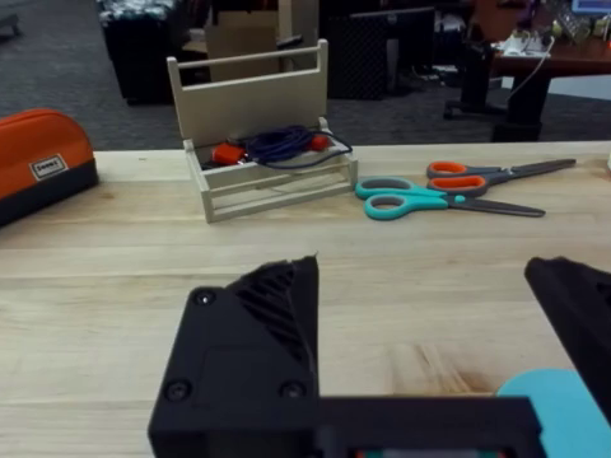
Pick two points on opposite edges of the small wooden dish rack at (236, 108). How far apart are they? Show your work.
Real span ≈ 18.3 cm
Opposite edges: (183, 141), (325, 110)
Apparent span = √((325 - 183)² + (141 - 110)²) = 145 px
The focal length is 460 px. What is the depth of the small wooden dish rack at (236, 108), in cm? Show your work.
Depth = focal length · real span / apparent span = 460 · 18.3 / 145 = 58.1 cm
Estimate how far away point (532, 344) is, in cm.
37.1
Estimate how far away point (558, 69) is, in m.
1.341
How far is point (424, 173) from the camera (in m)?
0.591
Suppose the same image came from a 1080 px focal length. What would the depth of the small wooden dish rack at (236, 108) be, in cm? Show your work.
Depth = focal length · real span / apparent span = 1080 · 18.3 / 145 = 136.3 cm
